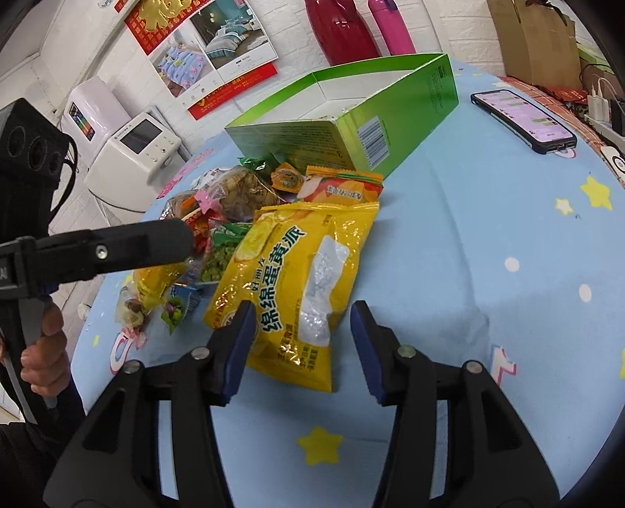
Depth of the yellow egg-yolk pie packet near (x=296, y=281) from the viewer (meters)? 0.118 meters.
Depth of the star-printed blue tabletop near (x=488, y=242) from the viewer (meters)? 0.108 meters.
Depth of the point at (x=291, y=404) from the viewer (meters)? 0.107 meters.
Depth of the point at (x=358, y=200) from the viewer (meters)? 0.152 meters.
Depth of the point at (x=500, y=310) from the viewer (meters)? 0.084 meters.
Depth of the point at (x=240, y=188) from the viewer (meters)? 0.200 meters.
